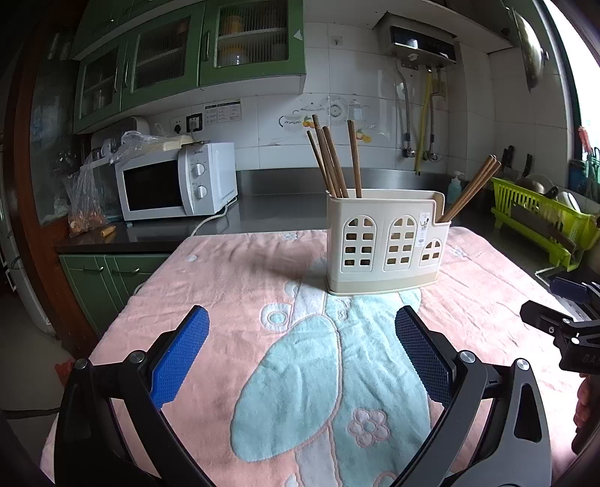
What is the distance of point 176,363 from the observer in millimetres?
68

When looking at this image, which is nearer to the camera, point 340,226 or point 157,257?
point 340,226

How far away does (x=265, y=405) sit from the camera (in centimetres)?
17.3

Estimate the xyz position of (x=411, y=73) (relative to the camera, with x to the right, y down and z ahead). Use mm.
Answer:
(551, -847, 837)

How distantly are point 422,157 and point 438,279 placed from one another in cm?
91.2

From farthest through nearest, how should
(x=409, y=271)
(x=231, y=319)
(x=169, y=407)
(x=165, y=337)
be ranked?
(x=409, y=271)
(x=231, y=319)
(x=169, y=407)
(x=165, y=337)

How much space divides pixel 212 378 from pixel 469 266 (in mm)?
481

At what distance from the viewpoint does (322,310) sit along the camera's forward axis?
303 millimetres

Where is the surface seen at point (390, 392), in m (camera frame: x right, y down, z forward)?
(0.086, 0.146, 0.179)

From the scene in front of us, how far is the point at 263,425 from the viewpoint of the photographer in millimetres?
154

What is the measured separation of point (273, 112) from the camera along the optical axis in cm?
93.1

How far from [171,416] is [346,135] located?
112.1cm

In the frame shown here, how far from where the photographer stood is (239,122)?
93.9cm

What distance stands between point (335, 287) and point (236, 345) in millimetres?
164

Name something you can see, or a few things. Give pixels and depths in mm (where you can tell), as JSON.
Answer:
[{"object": "cream utensil holder", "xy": [386, 244], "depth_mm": 301}, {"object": "white microwave", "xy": [176, 182], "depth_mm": 684}, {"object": "dark counter", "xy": [263, 210], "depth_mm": 799}, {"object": "pink towel", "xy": [240, 270], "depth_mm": 401}, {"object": "plastic bag", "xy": [84, 202]}]

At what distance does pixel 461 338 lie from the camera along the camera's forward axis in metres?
0.226

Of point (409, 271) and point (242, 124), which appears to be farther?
point (242, 124)

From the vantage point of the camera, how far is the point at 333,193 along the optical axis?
286 mm
